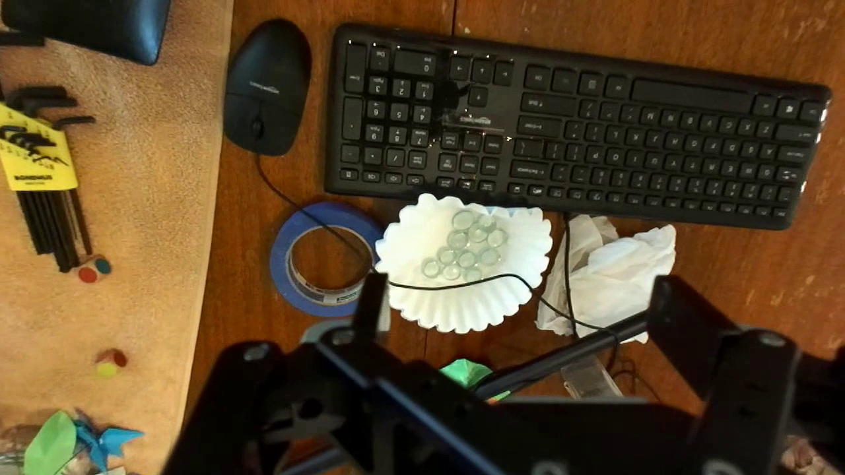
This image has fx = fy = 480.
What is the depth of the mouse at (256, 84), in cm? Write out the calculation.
Actual size ≈ 6.1 cm
Edge pixels: (226, 80), (306, 93)
Size in the image = √((306 − 226)² + (93 − 80)²) = 81 px
Depth = focal length × actual size ÷ size in the image = 480 × 6.1 ÷ 81 = 36.1 cm
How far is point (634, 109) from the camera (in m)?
0.42
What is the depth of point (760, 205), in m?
0.46
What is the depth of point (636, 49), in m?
0.42
